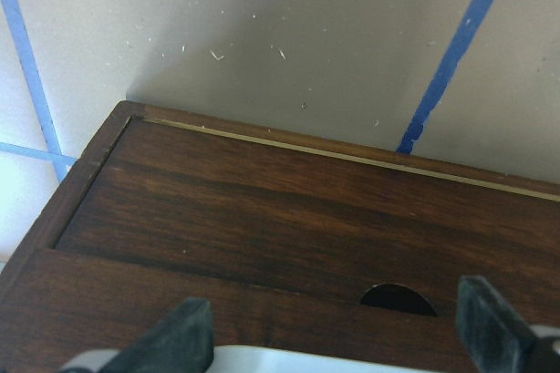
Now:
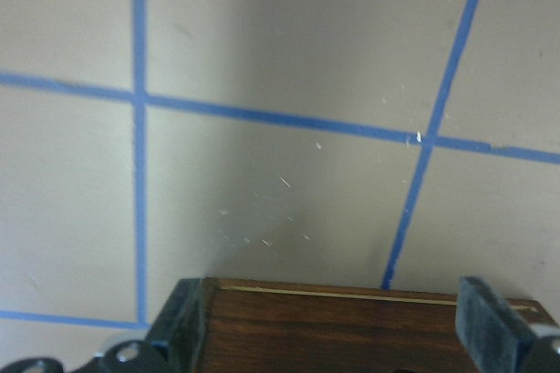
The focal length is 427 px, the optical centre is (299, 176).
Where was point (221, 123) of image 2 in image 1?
out of view
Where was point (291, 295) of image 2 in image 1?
[251, 143]
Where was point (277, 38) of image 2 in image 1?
out of view
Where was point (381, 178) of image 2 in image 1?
out of view
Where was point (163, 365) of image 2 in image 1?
on the gripper
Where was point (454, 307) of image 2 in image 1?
[508, 196]
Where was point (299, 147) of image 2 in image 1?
out of view
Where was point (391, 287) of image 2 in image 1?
[414, 152]
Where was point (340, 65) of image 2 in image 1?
out of view
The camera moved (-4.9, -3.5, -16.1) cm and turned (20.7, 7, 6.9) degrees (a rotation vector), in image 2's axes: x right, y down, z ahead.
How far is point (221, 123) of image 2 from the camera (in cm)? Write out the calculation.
Match in image 1: out of view, so can't triangulate
Depth ≈ 35.1 cm
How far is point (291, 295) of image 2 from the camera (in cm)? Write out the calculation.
Match in image 1: (251, 143)
Lens distortion: small
Corrected for the turn = (251, 143) rotated by (-20.7, -7, -6.9) degrees = (199, 311)
Disparity in x = 199 − 291 = -92 px
Pixels from centre = 199 − 299 = -100 px
Depth = (focal length × move right − pixels from centre × move ahead) ÷ disparity = (427 × (-4.9) − (-100) × (-16.1)) ÷ (-92) = (-2092.3 − 1610) ÷ (-92) = -3702.3 ÷ (-92) = 40.2 cm
